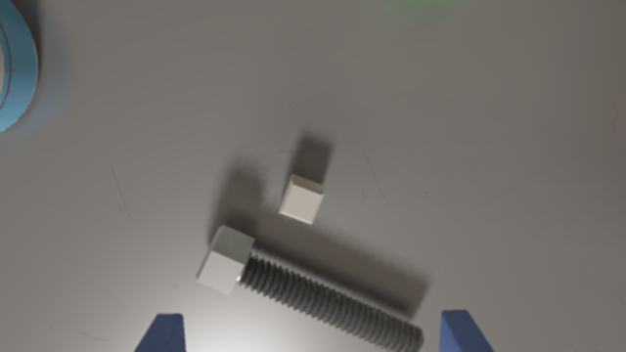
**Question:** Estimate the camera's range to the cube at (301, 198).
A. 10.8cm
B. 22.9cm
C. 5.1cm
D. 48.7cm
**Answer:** B

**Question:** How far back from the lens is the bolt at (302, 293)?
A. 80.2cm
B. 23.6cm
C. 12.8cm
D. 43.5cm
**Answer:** B

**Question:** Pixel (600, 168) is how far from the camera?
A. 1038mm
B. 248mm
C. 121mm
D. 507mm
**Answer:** B

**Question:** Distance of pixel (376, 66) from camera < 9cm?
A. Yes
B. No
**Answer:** B

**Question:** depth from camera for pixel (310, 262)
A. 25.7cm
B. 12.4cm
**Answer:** A

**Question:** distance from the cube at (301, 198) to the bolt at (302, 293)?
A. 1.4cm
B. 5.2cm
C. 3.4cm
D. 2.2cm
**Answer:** B

